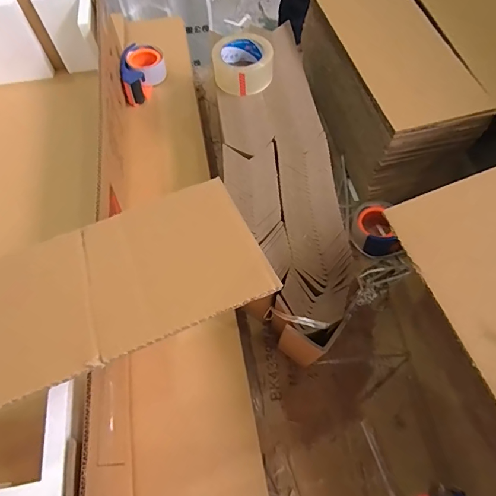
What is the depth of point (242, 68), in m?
0.665
